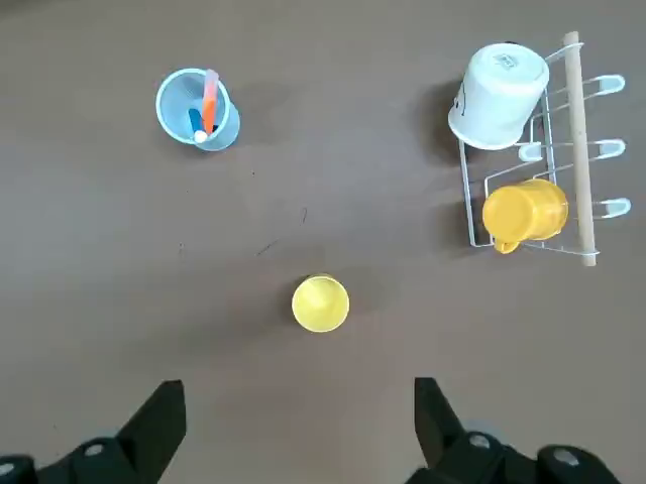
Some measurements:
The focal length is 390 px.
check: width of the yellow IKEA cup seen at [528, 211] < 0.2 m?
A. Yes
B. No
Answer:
A
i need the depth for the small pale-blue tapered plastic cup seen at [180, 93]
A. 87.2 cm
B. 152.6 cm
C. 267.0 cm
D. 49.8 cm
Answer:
D
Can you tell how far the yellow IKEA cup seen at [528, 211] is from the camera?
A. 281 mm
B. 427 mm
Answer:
B
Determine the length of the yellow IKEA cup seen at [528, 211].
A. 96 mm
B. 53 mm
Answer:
A
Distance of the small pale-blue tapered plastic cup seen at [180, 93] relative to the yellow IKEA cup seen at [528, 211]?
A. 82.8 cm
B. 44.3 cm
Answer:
B
